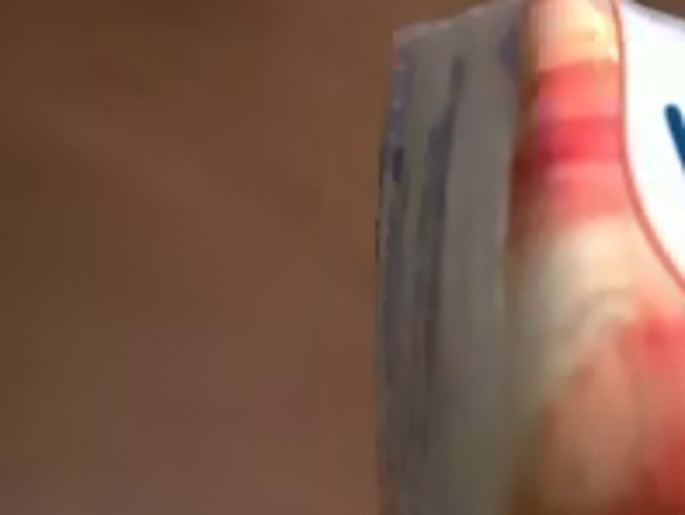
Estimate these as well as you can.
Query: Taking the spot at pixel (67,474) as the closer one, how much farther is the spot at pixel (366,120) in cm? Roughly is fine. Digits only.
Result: 6
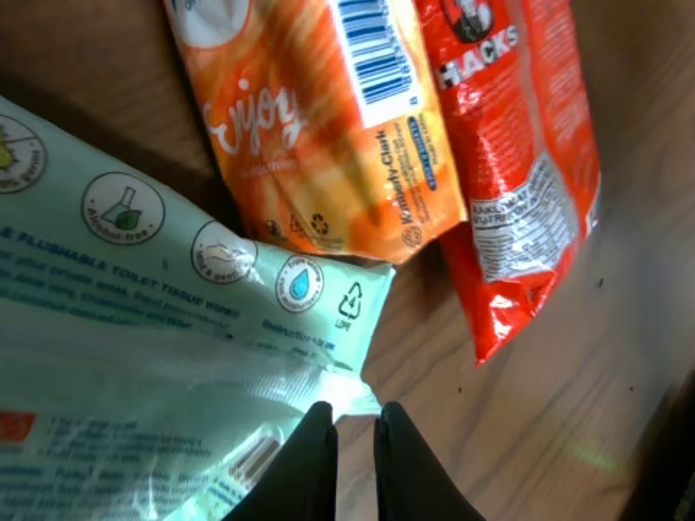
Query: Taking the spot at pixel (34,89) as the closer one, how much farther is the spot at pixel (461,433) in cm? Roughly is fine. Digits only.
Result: 9
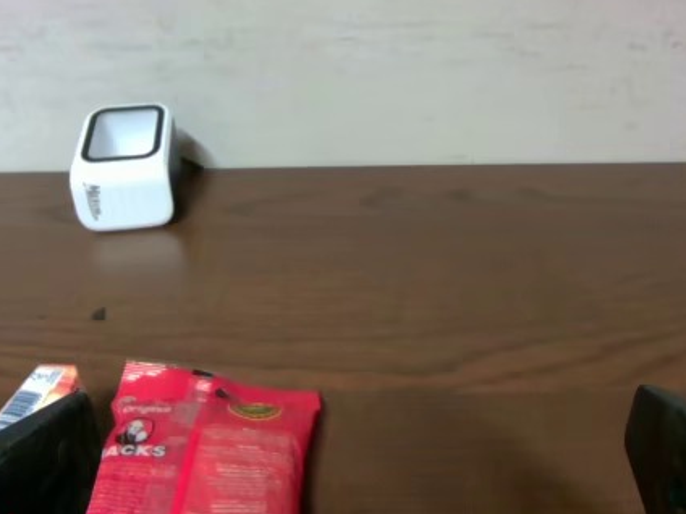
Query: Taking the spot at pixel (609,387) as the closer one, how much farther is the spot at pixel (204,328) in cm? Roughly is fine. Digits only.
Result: 6
